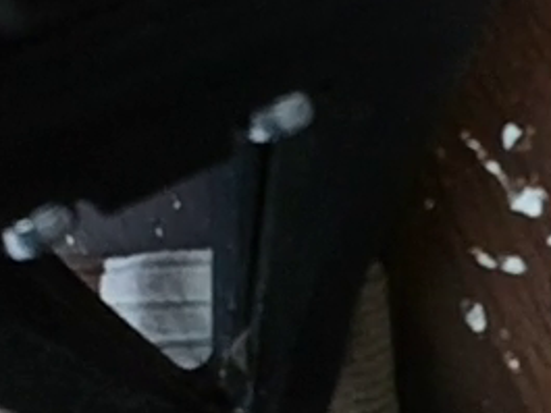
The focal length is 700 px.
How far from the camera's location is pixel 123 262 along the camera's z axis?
0.389 feet

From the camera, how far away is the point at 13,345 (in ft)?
0.175

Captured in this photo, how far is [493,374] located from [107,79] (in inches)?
2.66

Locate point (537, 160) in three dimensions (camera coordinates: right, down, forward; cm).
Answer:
(3.3, -0.6, 8.4)

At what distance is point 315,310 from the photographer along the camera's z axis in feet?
0.254

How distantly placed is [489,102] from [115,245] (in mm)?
70

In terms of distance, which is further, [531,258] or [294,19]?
[531,258]

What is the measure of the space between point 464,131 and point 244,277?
0.035 m

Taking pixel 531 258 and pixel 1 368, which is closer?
pixel 1 368

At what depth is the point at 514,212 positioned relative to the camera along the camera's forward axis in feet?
0.281

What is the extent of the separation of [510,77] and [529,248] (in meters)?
0.022

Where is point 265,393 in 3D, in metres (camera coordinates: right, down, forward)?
(-0.002, 0.023, 0.085)

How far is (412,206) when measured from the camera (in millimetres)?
94

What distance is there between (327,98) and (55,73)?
0.080 ft

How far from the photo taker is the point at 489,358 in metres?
0.089

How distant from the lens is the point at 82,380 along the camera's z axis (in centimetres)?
6.2

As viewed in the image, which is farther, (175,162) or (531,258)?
(531,258)

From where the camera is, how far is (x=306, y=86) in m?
0.053

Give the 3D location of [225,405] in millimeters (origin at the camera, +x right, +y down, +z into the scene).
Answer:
(-7, 25, 85)

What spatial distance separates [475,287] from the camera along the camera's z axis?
8.9 cm

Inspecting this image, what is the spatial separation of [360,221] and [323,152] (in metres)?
0.011
